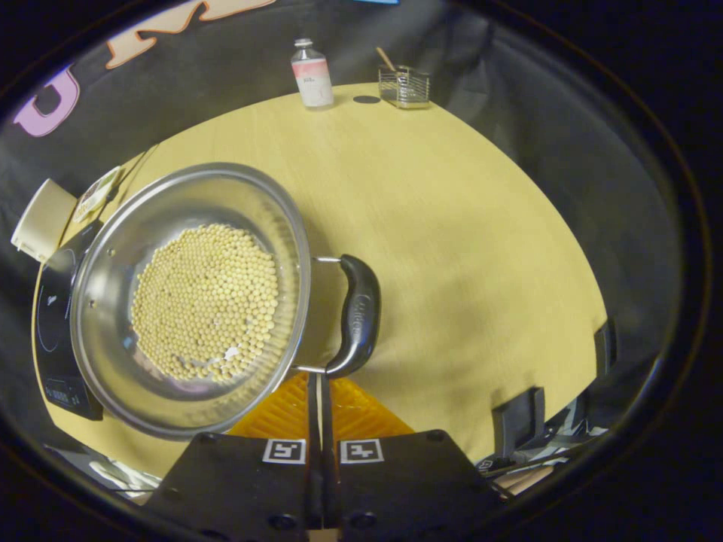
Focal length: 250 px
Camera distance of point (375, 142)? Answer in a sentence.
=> Point (375, 142) sits 30.6 cm from the camera.
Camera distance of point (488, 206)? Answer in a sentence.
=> Point (488, 206) sits 25.8 cm from the camera.
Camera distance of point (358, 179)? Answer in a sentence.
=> Point (358, 179) sits 27.0 cm from the camera.
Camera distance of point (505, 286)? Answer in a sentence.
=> Point (505, 286) sits 21.6 cm from the camera.
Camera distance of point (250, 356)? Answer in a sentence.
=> Point (250, 356) sits 17.7 cm from the camera.
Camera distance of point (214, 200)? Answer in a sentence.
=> Point (214, 200) sits 20.7 cm from the camera.
